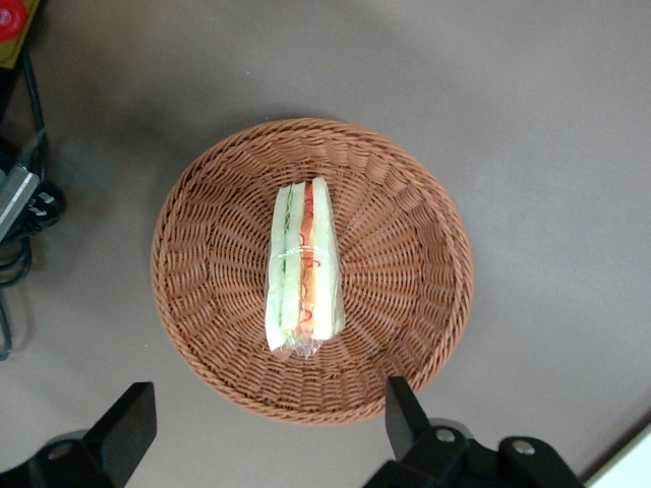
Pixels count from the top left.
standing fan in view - No
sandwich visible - Yes
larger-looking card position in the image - Can't see any larger-looking card
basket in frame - Yes
